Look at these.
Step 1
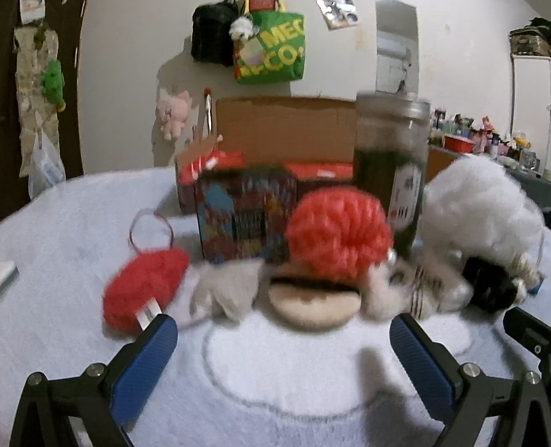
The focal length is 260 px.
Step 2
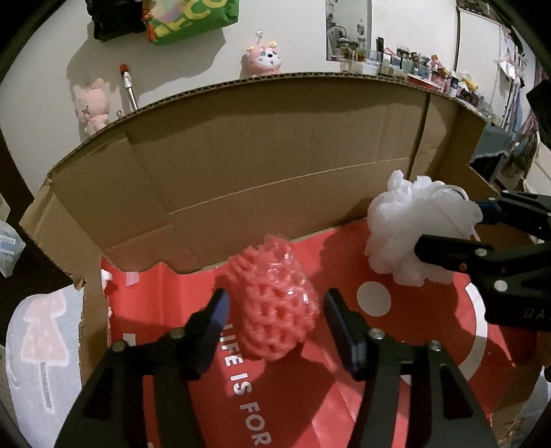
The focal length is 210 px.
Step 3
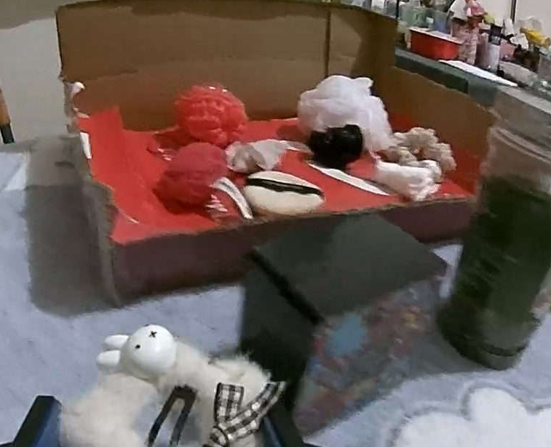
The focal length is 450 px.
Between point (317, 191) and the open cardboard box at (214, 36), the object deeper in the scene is the open cardboard box at (214, 36).
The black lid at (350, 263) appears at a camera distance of 148 millimetres.
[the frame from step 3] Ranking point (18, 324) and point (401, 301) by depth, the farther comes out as point (18, 324).
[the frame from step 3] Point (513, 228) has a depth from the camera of 180 millimetres.
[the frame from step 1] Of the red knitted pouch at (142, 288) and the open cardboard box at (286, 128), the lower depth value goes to the red knitted pouch.
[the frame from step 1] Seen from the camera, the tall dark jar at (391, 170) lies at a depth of 154 millimetres.
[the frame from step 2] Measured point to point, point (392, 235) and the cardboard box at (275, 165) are 90 millimetres apart.
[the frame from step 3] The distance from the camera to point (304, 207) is 284 millimetres.
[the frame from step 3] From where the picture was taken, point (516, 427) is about 171 millimetres away.
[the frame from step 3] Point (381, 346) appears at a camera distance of 153 millimetres.
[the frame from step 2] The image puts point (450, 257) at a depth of 86 millimetres.
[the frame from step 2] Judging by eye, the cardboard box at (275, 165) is 127 millimetres from the camera.
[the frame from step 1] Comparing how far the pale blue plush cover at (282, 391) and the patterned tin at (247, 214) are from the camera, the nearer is the pale blue plush cover.
